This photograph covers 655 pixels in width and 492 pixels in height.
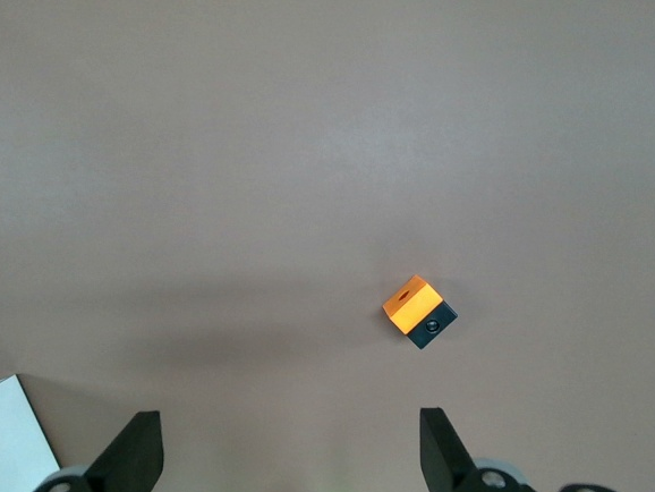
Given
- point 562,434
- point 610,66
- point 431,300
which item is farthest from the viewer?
point 562,434

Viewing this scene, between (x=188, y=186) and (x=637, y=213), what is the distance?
675 mm

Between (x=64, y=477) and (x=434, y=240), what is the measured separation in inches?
23.63

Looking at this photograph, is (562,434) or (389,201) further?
(562,434)

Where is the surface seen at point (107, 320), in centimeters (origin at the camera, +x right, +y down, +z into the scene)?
(-34.1, 11.5, 66.6)

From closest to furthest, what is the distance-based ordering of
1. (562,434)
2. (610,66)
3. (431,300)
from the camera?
1. (431,300)
2. (610,66)
3. (562,434)

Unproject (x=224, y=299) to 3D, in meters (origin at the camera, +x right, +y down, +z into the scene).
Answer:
(-0.157, 0.082, 0.667)

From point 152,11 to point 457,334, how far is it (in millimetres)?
654

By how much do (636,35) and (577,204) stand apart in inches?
9.81

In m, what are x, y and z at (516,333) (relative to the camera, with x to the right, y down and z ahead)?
(0.293, 0.137, 0.682)

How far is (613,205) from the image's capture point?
663mm

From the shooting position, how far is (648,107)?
648mm

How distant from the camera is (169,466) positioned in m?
0.694

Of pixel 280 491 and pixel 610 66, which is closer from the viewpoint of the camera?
pixel 610 66

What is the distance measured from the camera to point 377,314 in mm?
674

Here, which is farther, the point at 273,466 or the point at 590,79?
the point at 273,466

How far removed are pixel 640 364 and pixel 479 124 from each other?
0.458 metres

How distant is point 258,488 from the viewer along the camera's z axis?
2.300ft

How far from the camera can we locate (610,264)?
67.3 centimetres

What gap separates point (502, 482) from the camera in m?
0.102

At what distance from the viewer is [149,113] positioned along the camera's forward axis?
63.6 cm

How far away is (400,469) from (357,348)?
21.8 centimetres

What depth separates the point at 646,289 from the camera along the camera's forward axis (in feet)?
2.225
